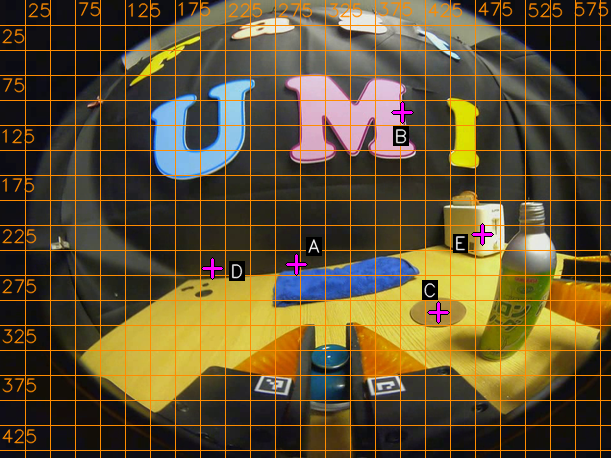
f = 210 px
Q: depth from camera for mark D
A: 608 mm
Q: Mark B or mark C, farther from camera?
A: mark B
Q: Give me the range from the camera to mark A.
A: 614 mm
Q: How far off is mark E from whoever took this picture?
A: 408 mm
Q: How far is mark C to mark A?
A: 432 mm
